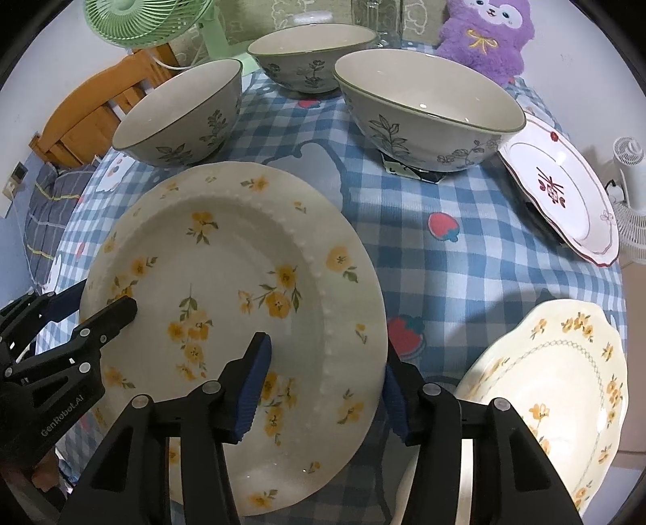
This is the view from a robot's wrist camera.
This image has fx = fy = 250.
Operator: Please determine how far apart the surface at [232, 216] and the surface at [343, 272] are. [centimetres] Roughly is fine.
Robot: 7
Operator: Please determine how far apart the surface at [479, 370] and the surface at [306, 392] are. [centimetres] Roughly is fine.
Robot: 8
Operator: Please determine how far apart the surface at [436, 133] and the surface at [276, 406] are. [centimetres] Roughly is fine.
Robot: 15
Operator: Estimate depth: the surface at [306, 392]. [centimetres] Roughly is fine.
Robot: 10
